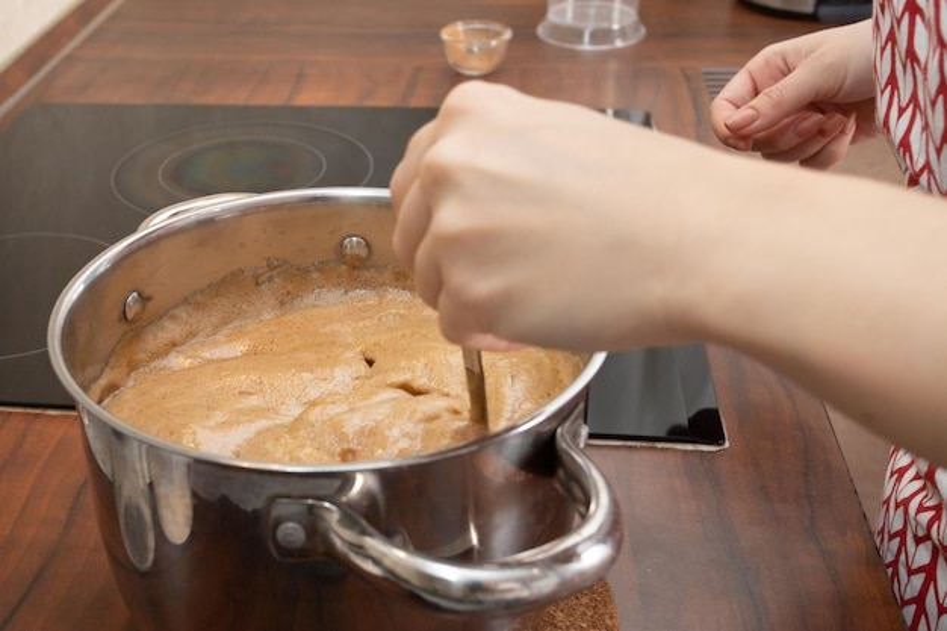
Input: How wide does the small glass bowl measure?
Output: ~53mm
Input: I'd like the real length of the cooktop burner ring near 238,161, please.
Output: ~188mm
Input: what's the real distance the small glass bowl near 475,46 to the cooktop burner ring near 238,161
Output: ~229mm
Input: How long do you think the pot handle near 489,577 is?
Output: ~128mm
